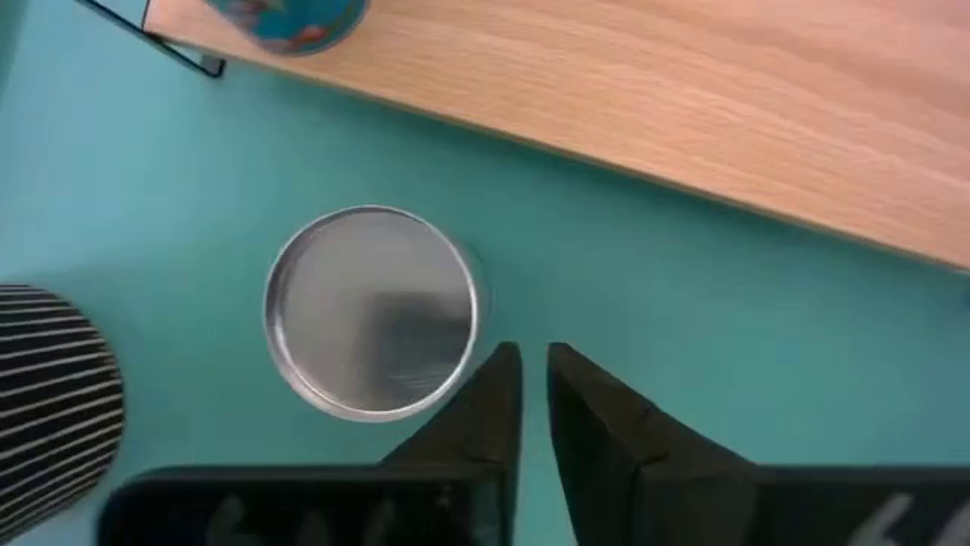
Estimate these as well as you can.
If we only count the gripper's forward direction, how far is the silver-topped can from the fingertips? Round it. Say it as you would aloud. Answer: four centimetres
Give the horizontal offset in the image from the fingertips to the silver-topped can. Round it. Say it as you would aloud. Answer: five centimetres to the left
